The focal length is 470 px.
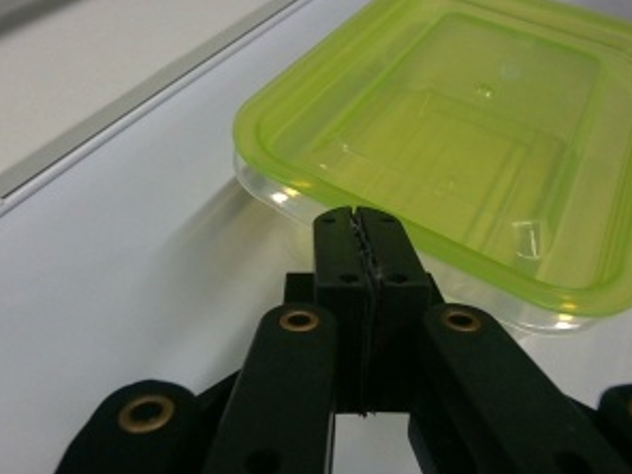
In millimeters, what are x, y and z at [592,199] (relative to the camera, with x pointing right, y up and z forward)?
(110, 15, 185)

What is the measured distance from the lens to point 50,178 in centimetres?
17.5

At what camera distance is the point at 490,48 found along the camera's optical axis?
244 mm

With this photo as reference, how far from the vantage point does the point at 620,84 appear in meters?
0.228

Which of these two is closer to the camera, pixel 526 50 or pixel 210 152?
pixel 210 152

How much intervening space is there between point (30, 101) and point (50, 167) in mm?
32

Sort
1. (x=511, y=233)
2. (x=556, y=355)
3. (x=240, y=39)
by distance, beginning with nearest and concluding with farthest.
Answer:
(x=556, y=355)
(x=511, y=233)
(x=240, y=39)

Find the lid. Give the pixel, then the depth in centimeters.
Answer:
(485, 127), 21.3 centimeters

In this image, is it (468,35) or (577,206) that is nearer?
(577,206)

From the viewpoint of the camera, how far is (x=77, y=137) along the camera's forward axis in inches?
7.03

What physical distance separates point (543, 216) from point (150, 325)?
150mm

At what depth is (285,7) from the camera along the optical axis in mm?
263

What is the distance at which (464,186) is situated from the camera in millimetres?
190

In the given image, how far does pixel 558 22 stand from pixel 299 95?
5.90 inches

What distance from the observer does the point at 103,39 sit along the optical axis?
0.214m

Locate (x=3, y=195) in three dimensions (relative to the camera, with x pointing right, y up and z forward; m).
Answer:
(-0.111, 0.015, 0.161)

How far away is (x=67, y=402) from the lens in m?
0.127

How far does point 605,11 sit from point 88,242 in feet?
1.096
